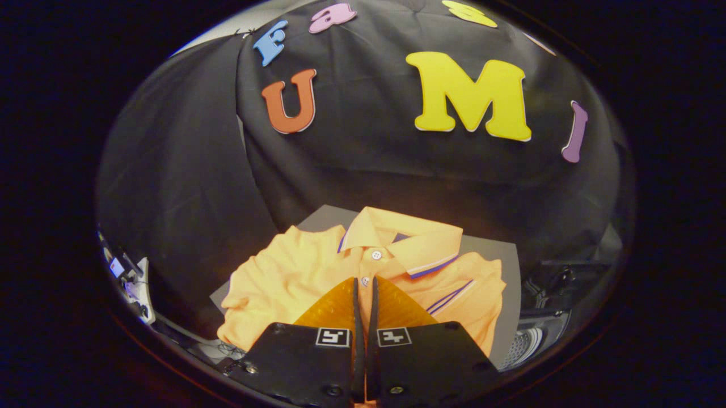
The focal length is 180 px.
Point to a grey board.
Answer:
(511, 291)

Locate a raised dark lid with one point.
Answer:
(568, 272)

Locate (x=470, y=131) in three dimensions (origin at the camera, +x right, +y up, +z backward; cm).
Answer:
(30.0, 25.5, -43.0)

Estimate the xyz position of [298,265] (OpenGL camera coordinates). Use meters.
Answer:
(-0.089, -0.086, -0.212)

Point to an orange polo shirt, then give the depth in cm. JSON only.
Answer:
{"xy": [295, 272], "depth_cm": 20.1}

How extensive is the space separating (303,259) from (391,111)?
1.690ft

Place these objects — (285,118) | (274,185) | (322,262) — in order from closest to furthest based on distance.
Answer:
1. (322,262)
2. (285,118)
3. (274,185)

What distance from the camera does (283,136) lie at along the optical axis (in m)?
0.68

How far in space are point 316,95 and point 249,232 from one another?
80.3 centimetres

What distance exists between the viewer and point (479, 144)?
0.44 m

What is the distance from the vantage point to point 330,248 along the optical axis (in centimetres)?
23.3

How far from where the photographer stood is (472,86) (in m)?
0.33

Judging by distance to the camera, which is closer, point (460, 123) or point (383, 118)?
point (460, 123)

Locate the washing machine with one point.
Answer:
(539, 334)

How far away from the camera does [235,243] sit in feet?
2.40

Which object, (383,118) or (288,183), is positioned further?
(288,183)

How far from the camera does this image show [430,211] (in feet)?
2.12

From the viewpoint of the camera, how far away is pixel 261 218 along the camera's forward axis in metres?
0.86

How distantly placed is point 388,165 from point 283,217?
0.69 m

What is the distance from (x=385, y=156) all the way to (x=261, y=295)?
1.846 ft

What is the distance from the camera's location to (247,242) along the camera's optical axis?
31.27 inches
